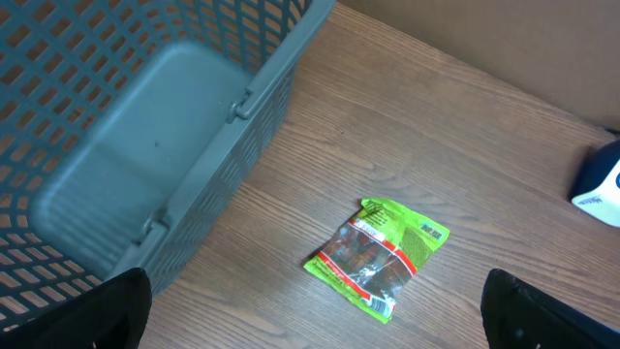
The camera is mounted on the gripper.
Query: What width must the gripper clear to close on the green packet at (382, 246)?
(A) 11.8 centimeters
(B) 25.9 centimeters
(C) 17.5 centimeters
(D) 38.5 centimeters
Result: A
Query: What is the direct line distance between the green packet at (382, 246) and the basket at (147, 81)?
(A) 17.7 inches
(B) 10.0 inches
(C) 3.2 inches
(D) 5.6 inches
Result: A
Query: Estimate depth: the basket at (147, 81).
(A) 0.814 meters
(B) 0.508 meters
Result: B
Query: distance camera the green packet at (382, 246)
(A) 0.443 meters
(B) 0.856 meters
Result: A
